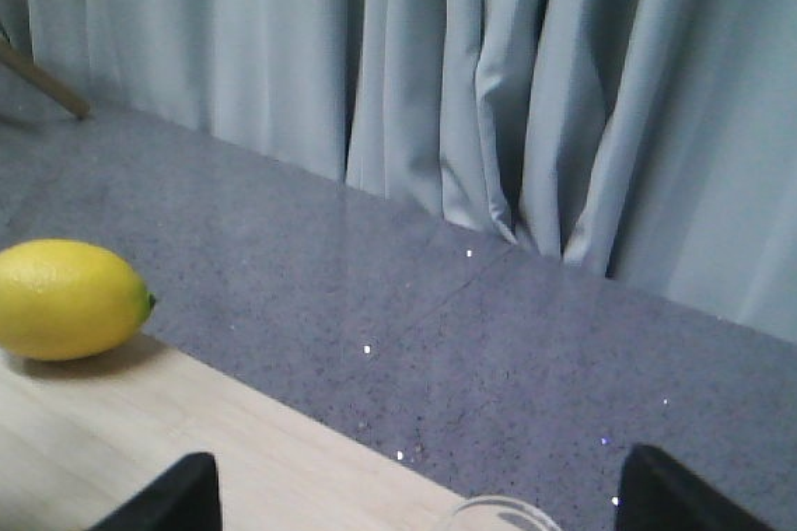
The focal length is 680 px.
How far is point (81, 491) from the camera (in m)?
0.313
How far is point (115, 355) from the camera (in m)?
0.399
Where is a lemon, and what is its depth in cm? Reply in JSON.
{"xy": [65, 300], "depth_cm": 35.5}
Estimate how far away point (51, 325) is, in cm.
35.6
